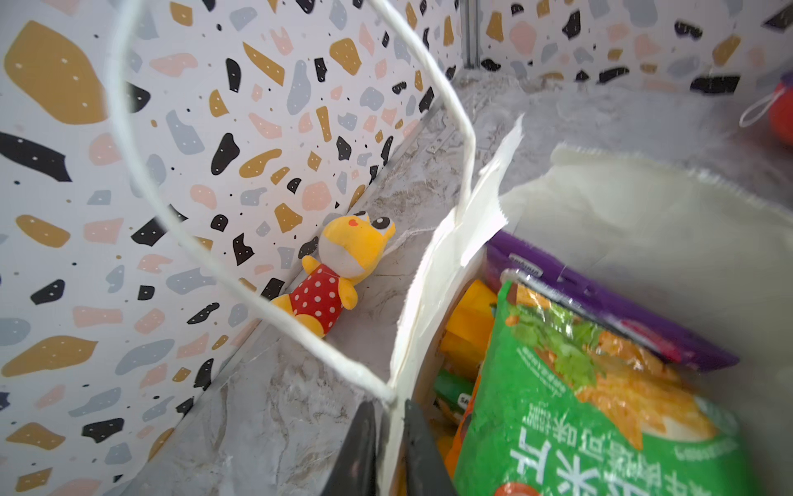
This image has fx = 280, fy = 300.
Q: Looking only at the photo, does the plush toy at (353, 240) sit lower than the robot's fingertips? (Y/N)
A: N
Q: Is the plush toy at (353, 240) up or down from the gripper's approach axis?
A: down
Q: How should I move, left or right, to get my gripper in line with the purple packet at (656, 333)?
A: right
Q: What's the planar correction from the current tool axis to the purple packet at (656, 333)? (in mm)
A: right by 165 mm, down by 25 mm
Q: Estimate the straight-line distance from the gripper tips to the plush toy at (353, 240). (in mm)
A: 304 mm
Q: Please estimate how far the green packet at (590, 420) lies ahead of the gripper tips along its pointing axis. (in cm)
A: 2.0 cm
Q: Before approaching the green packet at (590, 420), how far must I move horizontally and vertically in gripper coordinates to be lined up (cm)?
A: right by 9.3 cm, down by 3.0 cm
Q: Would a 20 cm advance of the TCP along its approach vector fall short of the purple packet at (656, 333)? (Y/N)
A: N
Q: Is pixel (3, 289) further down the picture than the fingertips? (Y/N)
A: N
